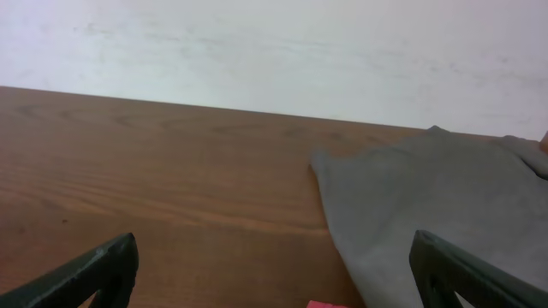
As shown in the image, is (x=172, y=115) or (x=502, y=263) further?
(x=172, y=115)

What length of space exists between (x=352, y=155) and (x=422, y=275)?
0.407 m

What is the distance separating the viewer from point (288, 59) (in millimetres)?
536

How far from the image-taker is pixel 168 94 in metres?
0.598

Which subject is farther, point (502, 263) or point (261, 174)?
point (261, 174)

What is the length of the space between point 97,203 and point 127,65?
1.140 ft

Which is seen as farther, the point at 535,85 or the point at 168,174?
the point at 535,85

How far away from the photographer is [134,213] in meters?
0.330

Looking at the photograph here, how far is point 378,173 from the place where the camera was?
0.423 m

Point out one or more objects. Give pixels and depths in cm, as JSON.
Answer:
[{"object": "pale wall", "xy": [274, 51], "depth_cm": 53.1}]

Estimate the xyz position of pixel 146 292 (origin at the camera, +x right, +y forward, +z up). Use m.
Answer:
(-0.113, 0.250, -0.126)

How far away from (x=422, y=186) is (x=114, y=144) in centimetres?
48.0

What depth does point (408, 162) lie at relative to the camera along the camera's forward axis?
0.443 m

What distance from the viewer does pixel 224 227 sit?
325 mm

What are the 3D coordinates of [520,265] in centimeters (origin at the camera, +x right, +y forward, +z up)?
(25.5, 28.2, -11.6)

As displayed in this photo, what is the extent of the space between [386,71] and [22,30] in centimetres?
72.8

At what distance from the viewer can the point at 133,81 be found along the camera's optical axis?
58.9 cm

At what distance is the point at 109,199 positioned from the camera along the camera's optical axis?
346mm
